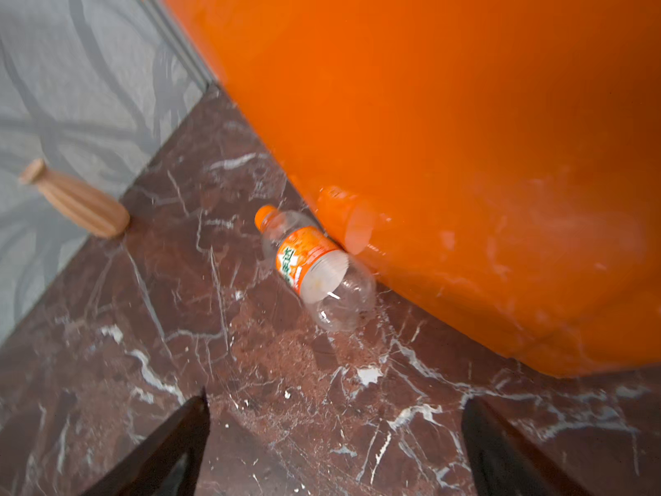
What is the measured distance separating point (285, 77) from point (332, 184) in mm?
57

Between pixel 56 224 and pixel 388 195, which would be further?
pixel 56 224

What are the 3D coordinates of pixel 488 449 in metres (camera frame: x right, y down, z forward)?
(0.044, 0.052, 0.076)

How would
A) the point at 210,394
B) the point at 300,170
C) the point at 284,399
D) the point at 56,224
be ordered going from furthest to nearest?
the point at 56,224
the point at 210,394
the point at 284,399
the point at 300,170

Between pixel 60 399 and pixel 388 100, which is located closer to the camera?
pixel 388 100

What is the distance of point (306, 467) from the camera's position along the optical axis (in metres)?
0.223

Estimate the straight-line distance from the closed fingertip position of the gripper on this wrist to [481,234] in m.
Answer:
0.079

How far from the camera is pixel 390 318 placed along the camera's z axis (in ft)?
0.836

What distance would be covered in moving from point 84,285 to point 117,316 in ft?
0.386

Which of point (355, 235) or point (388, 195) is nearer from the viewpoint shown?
point (388, 195)

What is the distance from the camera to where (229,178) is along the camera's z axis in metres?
0.438

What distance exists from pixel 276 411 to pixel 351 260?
0.475ft

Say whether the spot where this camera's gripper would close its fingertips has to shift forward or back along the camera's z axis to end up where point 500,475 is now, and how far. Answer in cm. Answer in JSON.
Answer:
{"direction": "back", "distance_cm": 2.0}

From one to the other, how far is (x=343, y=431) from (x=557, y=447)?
0.147 meters

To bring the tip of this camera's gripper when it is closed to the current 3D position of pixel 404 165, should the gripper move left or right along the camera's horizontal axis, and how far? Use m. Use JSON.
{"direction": "right", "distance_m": 0.026}

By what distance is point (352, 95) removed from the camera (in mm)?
84

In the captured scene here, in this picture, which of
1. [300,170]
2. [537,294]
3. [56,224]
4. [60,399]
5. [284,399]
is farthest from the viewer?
[56,224]

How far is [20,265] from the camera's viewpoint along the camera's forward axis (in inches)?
19.58

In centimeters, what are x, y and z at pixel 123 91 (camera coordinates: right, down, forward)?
(-40.9, -29.0, 55.6)

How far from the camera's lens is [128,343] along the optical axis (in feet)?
1.145

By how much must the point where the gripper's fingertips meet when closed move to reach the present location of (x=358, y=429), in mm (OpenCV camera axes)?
(23, 85, 129)

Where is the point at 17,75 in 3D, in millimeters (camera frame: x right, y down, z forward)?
(-492, -255, 442)

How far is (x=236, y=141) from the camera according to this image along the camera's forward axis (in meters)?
0.480

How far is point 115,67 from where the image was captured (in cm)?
53.8

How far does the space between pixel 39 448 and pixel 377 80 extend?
0.500 metres

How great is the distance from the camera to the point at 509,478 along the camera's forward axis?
2.69 inches

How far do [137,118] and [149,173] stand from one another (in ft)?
0.491
